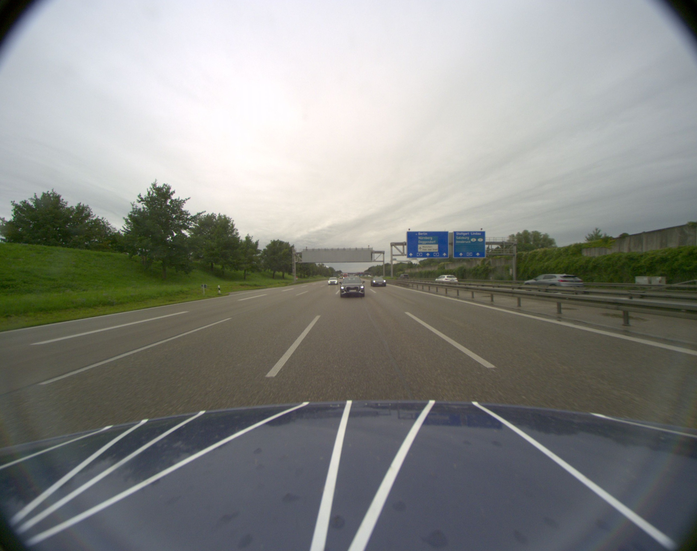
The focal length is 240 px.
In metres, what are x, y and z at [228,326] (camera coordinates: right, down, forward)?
(-4.31, 1.73, 8.73)

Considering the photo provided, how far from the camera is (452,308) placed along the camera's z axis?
11.1 m

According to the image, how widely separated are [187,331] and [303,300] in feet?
30.9

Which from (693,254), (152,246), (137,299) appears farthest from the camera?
(152,246)

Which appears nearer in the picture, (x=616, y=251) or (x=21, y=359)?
(x=21, y=359)

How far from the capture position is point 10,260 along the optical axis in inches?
840

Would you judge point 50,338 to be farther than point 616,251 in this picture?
No

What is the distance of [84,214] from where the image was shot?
3810 cm

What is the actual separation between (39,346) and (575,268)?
169ft

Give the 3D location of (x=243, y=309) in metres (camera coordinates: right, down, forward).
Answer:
(-5.72, 1.70, 13.14)

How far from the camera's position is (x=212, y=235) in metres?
51.9

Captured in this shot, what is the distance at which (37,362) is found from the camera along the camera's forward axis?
5.44m

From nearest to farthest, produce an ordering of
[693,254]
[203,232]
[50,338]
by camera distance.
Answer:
[50,338] < [693,254] < [203,232]

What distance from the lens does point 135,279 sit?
28.6 m

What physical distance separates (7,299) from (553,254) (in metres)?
64.3

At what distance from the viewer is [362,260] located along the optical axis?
210 ft

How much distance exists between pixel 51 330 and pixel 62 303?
7.20 m

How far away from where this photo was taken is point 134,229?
30.3 meters

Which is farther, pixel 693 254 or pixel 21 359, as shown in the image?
pixel 693 254

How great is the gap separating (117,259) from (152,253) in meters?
7.97

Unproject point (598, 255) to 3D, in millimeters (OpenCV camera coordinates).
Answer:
(33828, -3119, 33320)

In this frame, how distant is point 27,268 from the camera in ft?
68.4

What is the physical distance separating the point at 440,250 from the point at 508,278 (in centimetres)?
1672
